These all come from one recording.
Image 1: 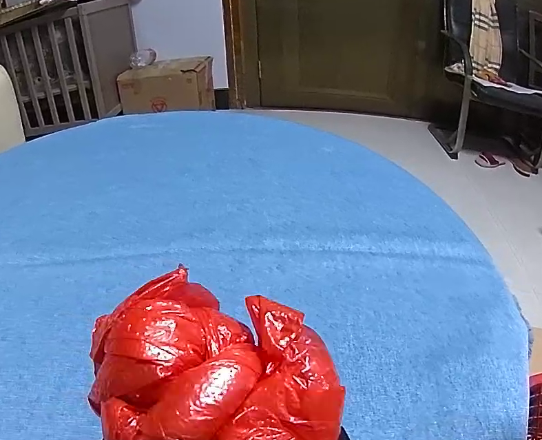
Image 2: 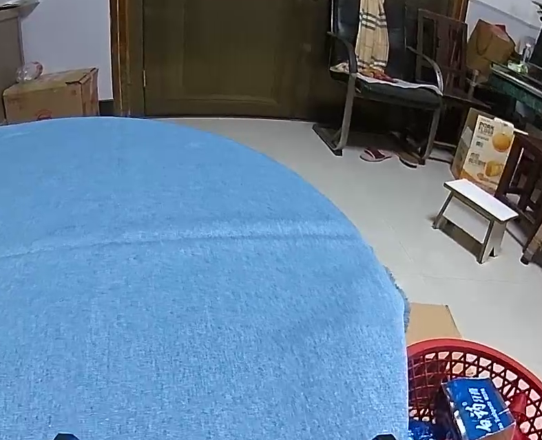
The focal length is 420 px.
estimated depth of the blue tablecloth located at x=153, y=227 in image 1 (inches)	16.4
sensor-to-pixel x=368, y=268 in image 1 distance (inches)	14.1
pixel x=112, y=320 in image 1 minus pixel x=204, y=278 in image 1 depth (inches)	-9.5
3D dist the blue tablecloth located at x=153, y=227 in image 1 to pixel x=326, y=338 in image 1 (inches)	8.5
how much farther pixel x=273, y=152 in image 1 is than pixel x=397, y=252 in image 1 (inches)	7.4
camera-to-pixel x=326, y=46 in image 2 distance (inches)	101.1
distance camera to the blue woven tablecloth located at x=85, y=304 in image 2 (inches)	11.4
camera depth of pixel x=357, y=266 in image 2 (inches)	14.5
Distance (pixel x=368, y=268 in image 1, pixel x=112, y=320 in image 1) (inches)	11.2
